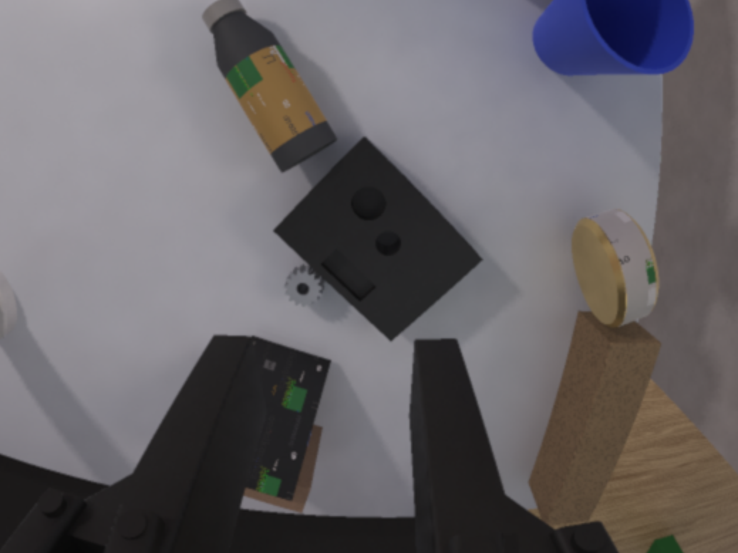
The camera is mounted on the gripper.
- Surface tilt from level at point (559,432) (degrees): 90°
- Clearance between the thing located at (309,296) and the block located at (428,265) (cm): 0.7 cm
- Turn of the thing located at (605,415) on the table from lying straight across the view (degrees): 87°
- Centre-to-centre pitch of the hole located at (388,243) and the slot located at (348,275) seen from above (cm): 3.7 cm
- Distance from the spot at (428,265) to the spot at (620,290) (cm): 13.5 cm
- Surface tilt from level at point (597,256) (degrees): 90°
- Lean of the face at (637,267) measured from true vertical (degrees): 72°
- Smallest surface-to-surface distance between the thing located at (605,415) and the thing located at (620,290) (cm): 0.7 cm
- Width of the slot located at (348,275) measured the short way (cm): 1.7 cm
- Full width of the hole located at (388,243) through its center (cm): 1.8 cm
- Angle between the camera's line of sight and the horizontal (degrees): 72°
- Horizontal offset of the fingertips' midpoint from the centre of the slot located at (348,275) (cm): 4.4 cm
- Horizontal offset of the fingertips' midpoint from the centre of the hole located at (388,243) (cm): 2.4 cm
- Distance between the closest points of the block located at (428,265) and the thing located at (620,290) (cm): 7.8 cm
